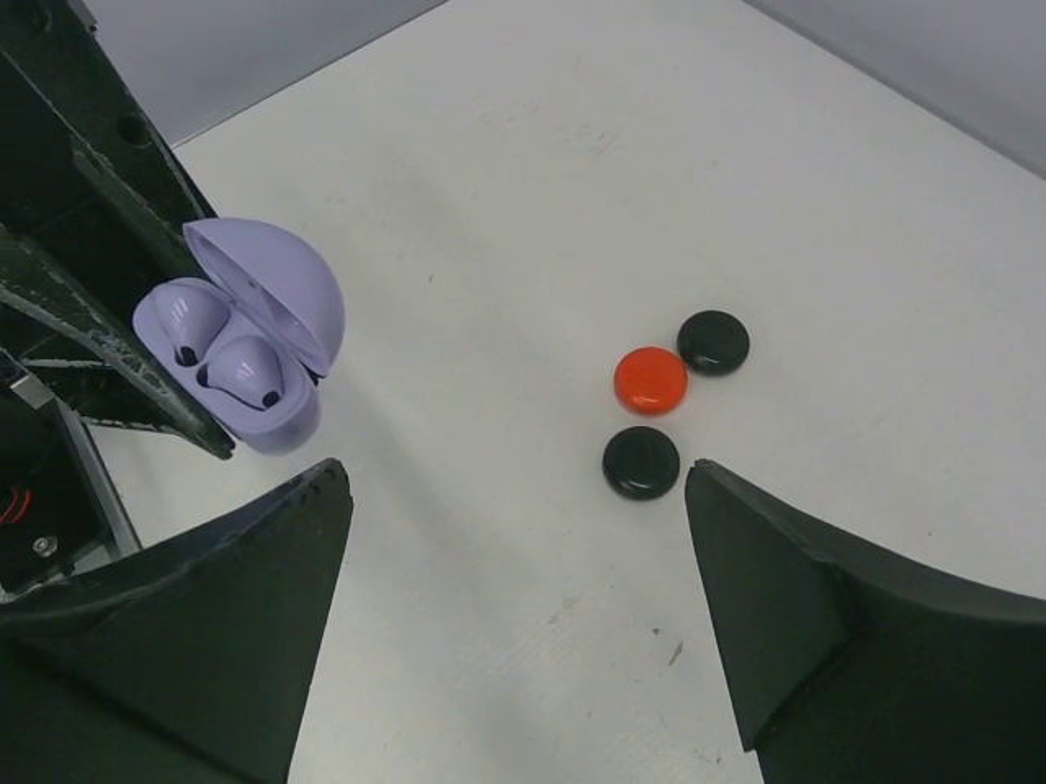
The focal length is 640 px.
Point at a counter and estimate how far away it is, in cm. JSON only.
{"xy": [654, 164], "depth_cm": 53.7}
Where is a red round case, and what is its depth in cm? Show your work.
Position in the image: (651, 379)
Edges: (615, 369), (686, 393)
Size in the image = √((686 - 615)² + (393 - 369)²) = 75 px
Actual size ≈ 5.0 cm
Distance = focal length · actual size / size in the image = 640 · 5.0 / 75 = 42.7 cm
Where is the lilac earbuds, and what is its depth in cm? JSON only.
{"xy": [221, 351], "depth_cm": 13.8}
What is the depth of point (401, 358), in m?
0.470
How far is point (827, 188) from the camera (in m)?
0.510
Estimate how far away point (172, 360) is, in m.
0.141
